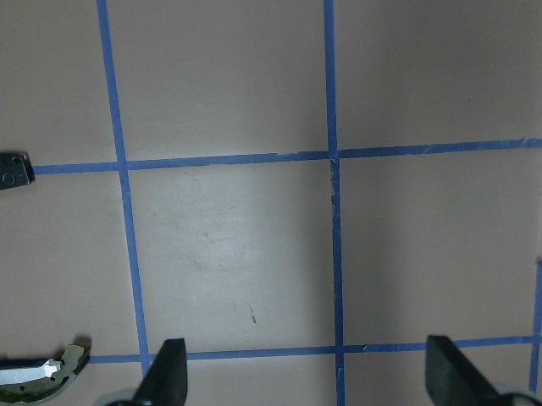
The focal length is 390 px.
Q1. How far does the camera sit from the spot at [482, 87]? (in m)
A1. 0.43 m

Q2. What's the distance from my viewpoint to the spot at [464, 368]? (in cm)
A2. 12 cm

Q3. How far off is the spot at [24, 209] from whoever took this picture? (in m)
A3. 0.46 m

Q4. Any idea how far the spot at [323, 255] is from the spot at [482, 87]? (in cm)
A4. 25 cm

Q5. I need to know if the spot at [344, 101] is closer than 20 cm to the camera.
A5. No

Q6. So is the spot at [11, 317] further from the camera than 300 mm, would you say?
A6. Yes

